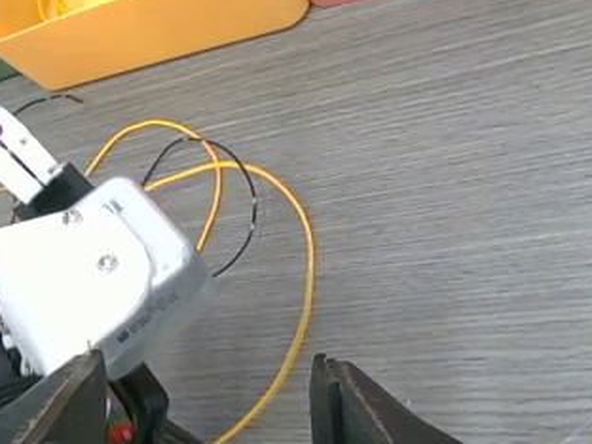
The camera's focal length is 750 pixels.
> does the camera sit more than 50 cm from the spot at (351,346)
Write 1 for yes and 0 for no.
0
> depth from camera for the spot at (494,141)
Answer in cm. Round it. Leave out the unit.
34
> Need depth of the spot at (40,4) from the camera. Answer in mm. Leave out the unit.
459
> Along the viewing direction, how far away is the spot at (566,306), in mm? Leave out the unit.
302
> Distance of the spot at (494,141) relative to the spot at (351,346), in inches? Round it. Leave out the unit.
4
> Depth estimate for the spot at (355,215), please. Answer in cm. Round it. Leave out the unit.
35
